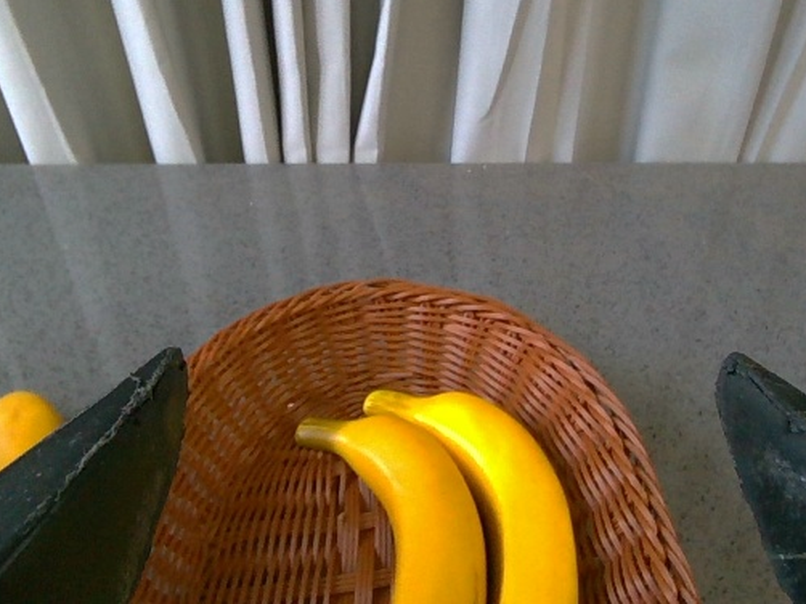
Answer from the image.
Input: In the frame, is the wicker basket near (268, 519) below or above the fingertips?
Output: Below
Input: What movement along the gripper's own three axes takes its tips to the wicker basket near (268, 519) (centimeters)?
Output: Left by 7.4 cm, down by 21.9 cm, forward by 12.7 cm
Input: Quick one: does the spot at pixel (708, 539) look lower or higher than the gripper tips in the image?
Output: Lower
